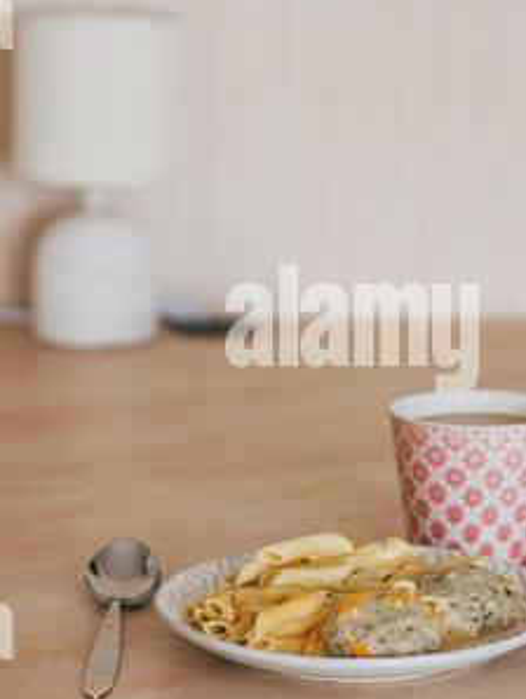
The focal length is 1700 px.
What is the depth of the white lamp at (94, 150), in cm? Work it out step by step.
Endpoints: (94, 11), (94, 349)
Actual size ~ 35.6 cm
Size in pixels = 349 - 11 = 338 px
Depth = focal length * actual size / size in pixels = 1700 * 35.6 / 338 = 179.1 cm
